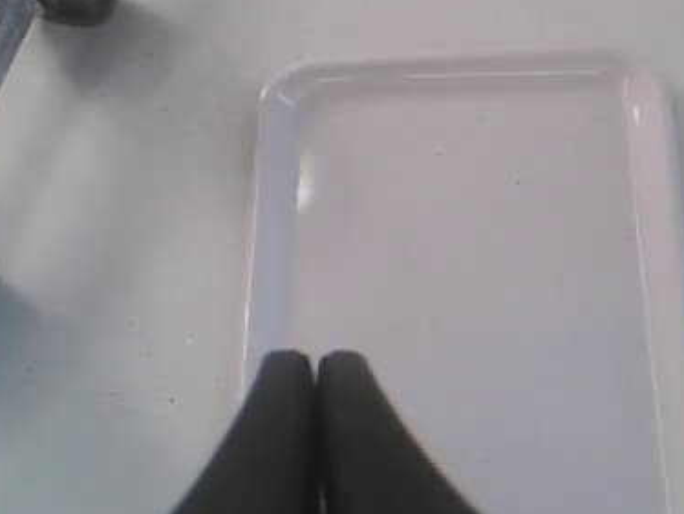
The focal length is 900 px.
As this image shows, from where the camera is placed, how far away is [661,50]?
46.2 cm

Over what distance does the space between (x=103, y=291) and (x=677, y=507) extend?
0.895 ft

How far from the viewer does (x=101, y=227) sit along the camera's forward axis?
447 mm

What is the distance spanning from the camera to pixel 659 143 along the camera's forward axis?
438 millimetres

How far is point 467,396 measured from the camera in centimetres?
40.3

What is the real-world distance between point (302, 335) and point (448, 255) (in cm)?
7.8

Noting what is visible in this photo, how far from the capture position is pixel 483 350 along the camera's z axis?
0.409m

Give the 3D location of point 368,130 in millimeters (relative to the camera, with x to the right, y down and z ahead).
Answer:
(13, -64, 453)

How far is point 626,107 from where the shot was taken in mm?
449

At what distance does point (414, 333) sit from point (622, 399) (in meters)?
0.093

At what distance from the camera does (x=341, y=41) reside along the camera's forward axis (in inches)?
18.52

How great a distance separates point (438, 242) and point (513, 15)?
0.134 metres

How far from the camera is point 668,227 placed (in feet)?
1.396

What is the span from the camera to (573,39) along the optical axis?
0.467 m

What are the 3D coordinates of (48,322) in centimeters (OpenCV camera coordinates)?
(-14.3, 3.2, 43.3)

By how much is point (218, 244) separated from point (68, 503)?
5.38 inches

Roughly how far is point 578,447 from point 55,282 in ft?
0.837

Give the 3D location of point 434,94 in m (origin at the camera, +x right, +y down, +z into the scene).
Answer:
(0.047, -0.082, 0.457)
